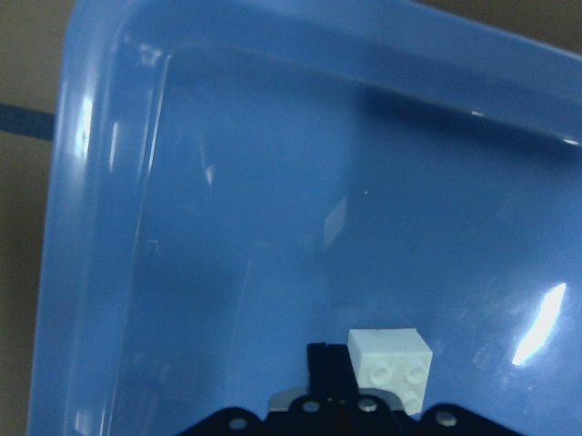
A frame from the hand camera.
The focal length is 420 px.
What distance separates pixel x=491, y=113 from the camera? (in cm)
17.3
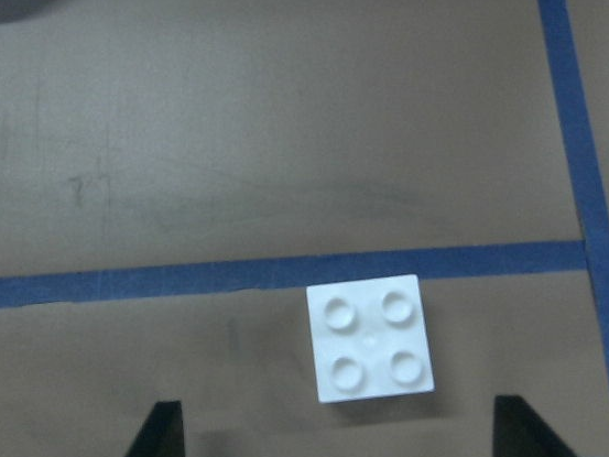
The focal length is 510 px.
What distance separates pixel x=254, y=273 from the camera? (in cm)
16.7
